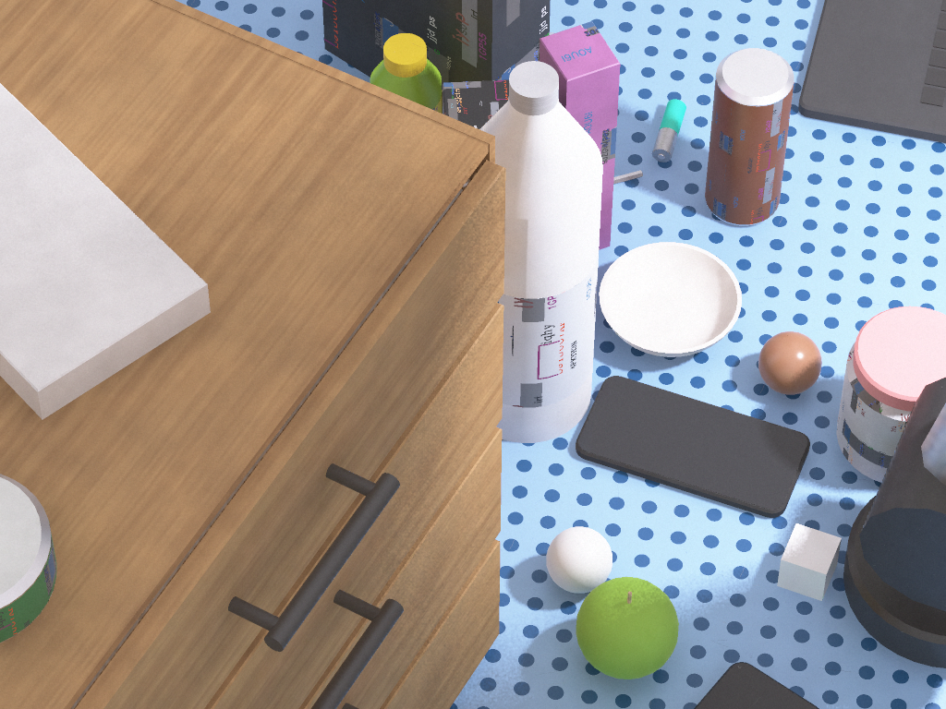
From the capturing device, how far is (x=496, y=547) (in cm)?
193.5

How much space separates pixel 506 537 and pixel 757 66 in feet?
1.20

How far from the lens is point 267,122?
1.67 metres

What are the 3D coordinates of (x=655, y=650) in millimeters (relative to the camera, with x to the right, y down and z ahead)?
(114, 184, 1972)

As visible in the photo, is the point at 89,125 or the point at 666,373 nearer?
the point at 89,125

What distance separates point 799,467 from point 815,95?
1.085ft

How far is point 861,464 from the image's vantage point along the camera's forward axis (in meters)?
2.09

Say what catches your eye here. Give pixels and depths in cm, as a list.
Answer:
- jar (888, 382): 203.2 cm
- bottle (546, 257): 196.9 cm

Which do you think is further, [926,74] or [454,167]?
[926,74]

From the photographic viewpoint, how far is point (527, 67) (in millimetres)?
1909

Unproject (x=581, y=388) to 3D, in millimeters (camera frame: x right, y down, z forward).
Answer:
(72, 22, 2105)

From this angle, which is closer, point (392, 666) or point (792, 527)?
point (392, 666)

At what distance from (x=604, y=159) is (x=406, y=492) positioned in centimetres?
48.2

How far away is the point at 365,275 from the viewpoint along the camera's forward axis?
1.61 m

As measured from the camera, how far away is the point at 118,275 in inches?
62.00

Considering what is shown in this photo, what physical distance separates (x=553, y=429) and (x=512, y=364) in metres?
0.08

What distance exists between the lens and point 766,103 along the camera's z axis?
213.5 centimetres

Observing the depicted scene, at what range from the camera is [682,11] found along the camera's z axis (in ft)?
7.76
